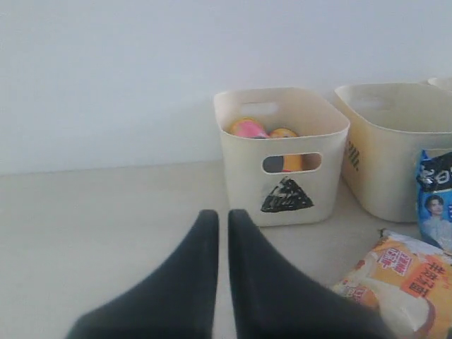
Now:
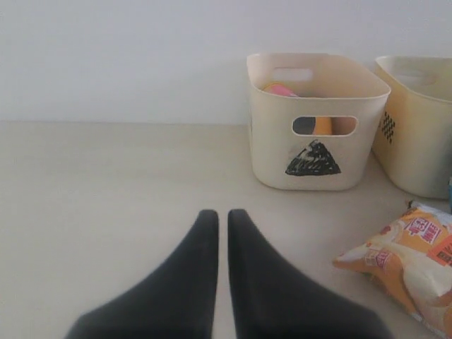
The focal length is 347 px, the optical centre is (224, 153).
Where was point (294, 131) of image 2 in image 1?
[265, 170]
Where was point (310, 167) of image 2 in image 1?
[284, 202]
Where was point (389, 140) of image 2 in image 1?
[356, 169]
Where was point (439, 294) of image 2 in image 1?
[415, 329]
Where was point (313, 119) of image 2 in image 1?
[281, 157]
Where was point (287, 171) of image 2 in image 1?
[262, 209]
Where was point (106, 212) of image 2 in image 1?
[82, 270]
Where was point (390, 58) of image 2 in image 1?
[348, 87]
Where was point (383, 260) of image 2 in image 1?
[360, 297]
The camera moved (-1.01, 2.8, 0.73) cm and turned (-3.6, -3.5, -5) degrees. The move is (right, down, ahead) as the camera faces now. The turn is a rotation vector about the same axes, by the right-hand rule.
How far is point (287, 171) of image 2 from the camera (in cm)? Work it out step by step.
Match in image 1: (262, 209)
Lens distortion: small
Without the rotation = (262, 209) rotated by (3.6, 3.5, 5) degrees = (279, 191)
Disparity in y = 191 - 171 = 20 px
Pixels from centre = 191 - 153 = 38 px
Depth = (focal length * move down - pixels from centre * move ahead) / disparity = (347 * 2.8 - 38 * 0.73) / 20 = (971.6 - 27.74) / 20 = 943.86 / 20 = 47.2 cm
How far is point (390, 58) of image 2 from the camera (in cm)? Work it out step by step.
Match in image 1: (348, 87)
Lens distortion: small
Without the rotation = (348, 87) rotated by (3.6, 3.5, 5) degrees = (381, 75)
Disparity in y = 75 - 58 = 17 px
Pixels from centre = 75 - 153 = -78 px
Depth = (focal length * move down - pixels from centre * move ahead) / disparity = (347 * 2.8 - (-78) * 0.73) / 17 = (971.6 - (-56.94)) / 17 = 1028.54 / 17 = 60.5 cm
